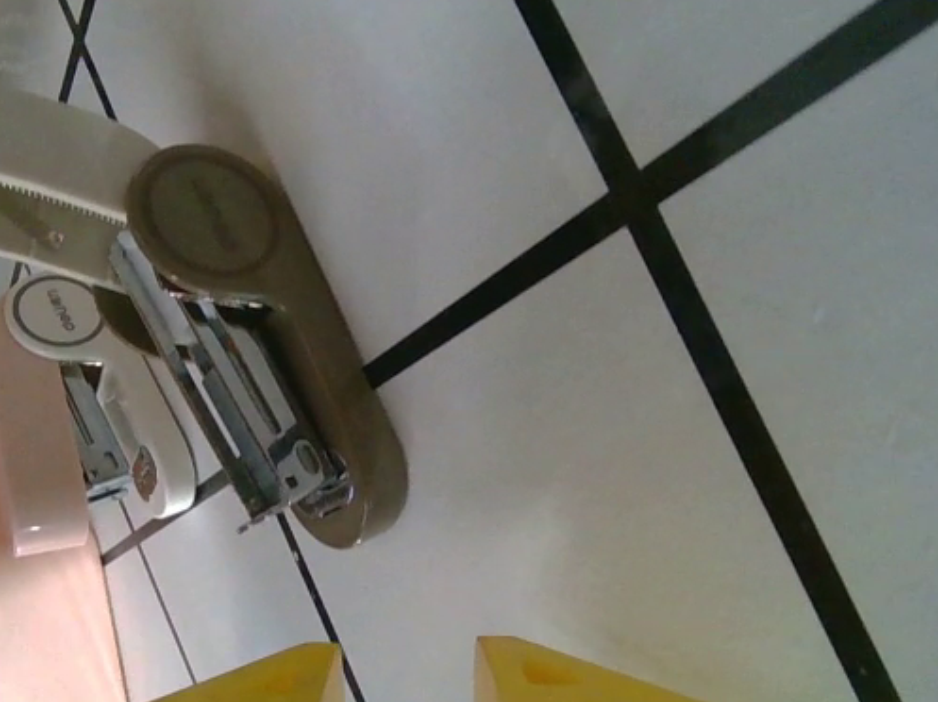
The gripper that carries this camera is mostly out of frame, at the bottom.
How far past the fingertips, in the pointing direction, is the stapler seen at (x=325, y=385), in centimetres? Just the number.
3.4

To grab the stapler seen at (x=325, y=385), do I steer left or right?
left

